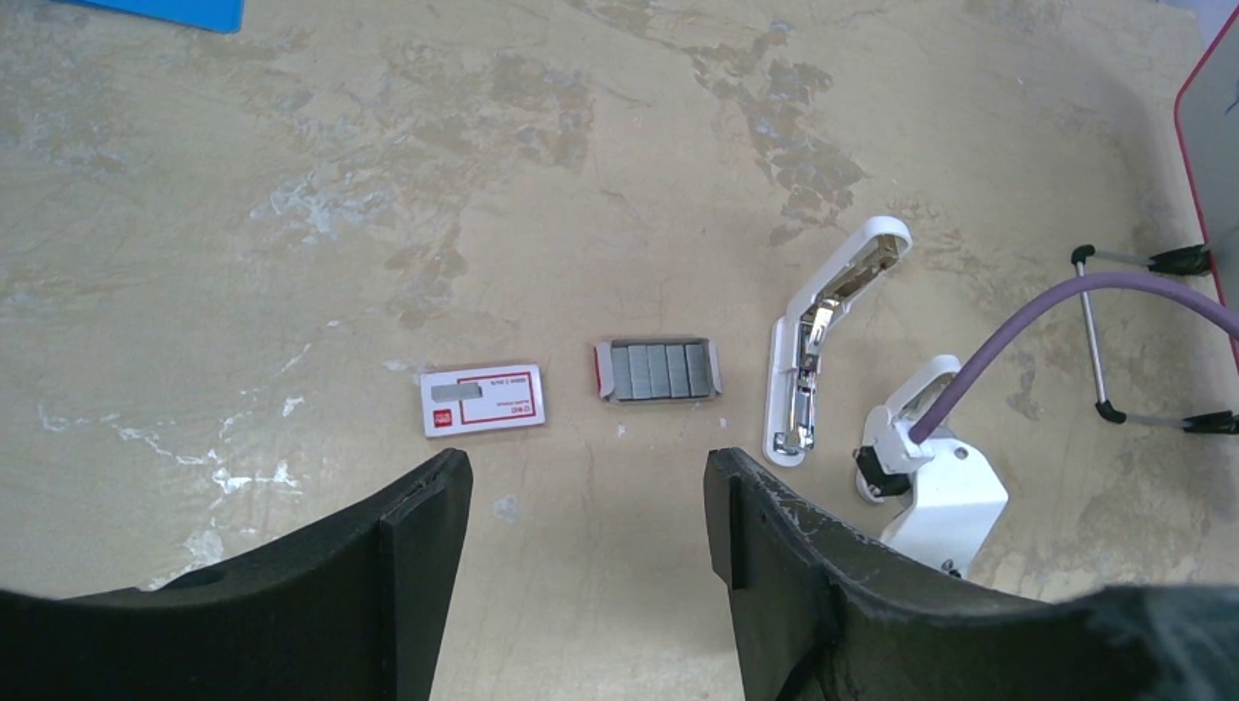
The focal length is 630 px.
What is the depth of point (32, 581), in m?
0.298
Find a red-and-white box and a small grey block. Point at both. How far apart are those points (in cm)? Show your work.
Red-and-white box: pixel (484, 397), depth ~ 36.4 cm
Small grey block: pixel (677, 365), depth ~ 41.4 cm
Difference across the image ~ 11.7 cm
Depth difference = 41.4 - 36.4 = 5.0 cm
Straight-line distance = sqrt(difference across the image**2 + depth difference**2) = sqrt(11.7**2 + 5.0**2) = 12.7 cm
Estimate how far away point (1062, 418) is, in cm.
51.3
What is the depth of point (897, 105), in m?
0.537
